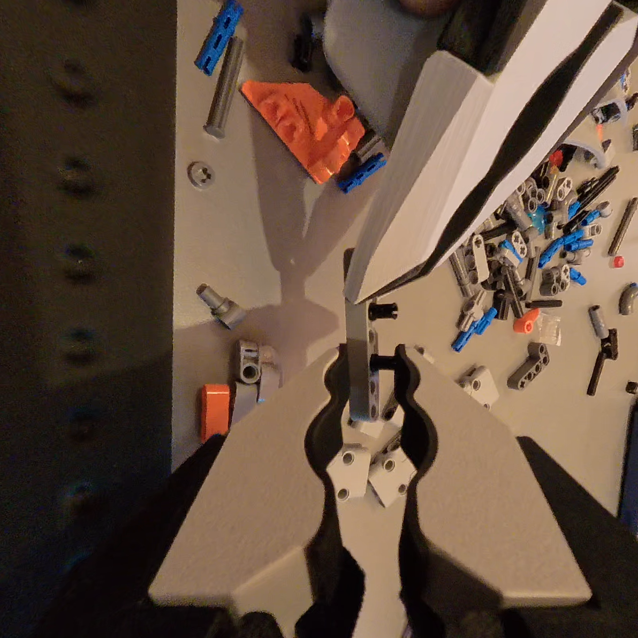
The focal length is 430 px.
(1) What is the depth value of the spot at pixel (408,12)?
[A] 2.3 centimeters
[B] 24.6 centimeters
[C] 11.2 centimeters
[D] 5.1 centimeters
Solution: [C] 11.2 centimeters
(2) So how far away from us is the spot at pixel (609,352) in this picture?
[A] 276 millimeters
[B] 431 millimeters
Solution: [A] 276 millimeters
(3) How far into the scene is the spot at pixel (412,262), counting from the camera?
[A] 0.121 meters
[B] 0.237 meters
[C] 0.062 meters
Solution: [A] 0.121 meters
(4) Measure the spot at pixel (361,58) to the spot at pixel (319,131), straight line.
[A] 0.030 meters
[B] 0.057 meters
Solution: [B] 0.057 meters
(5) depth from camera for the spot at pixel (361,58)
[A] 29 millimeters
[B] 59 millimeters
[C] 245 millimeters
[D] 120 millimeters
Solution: [D] 120 millimeters
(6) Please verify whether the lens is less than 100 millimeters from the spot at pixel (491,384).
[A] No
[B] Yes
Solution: [A] No
